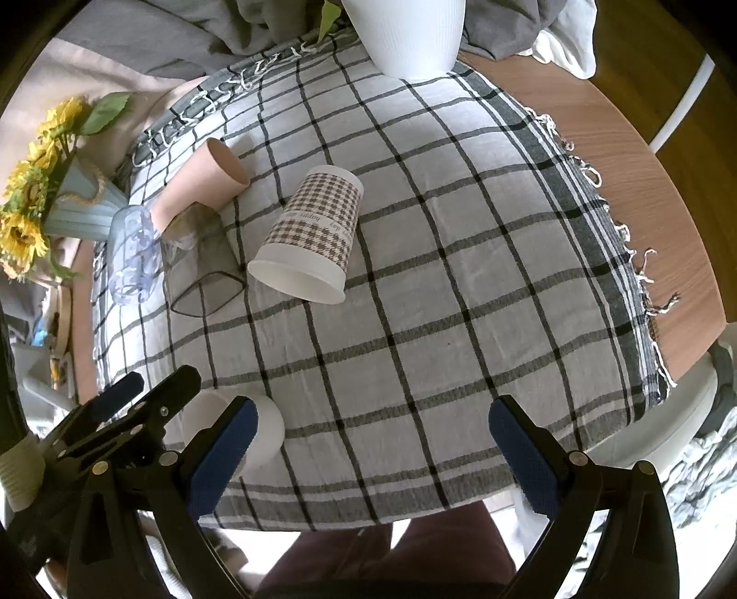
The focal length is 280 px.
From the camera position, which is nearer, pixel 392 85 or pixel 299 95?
pixel 392 85

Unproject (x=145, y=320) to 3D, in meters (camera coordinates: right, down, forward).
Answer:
(-0.293, 0.004, 0.280)

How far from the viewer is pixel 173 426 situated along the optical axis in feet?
0.815

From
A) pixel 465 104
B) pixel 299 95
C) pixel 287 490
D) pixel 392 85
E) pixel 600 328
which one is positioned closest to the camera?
pixel 600 328

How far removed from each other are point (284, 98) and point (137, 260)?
0.310 m

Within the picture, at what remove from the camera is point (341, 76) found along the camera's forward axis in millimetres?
282

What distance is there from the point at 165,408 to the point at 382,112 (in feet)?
1.082

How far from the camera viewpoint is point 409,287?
0.220 meters

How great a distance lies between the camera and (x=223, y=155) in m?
0.243

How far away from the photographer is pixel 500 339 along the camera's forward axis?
19.9 cm

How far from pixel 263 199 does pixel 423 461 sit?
28.9 centimetres

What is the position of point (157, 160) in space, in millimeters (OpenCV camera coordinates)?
(-387, -282, 343)

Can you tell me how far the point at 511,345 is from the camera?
0.196m

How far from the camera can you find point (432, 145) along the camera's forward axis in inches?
9.29

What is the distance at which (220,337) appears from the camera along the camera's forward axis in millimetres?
249

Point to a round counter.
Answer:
[645, 152]

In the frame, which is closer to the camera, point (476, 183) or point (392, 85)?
point (476, 183)

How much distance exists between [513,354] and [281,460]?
0.212m
